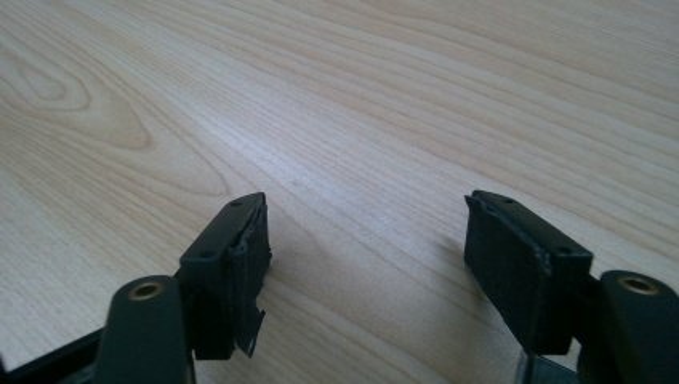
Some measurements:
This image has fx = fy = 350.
Distance of the spot at pixel column 26, row 319 from the lens? (in millimetres) A rough figure will do. Don't use digits.
one hundred one millimetres
Estimate the true distance between the spot at pixel column 223, row 175 and the spot at pixel column 197, row 55. (in millimetres) A rough figure will do. Don't use digits.
seventy millimetres
Quick one: the spot at pixel column 385, row 64 nearer the lens than the spot at pixel column 478, row 232? (Y/N)
N
When you look at this picture and think about how far things are from the camera, which would you say is nearer, the spot at pixel column 197, row 55 or the spot at pixel column 223, row 175?
the spot at pixel column 223, row 175
Give the depth of the spot at pixel column 516, row 109 relative to the camera. (in millimetres) A rough figure will do. Don't use digits.
one hundred forty-two millimetres
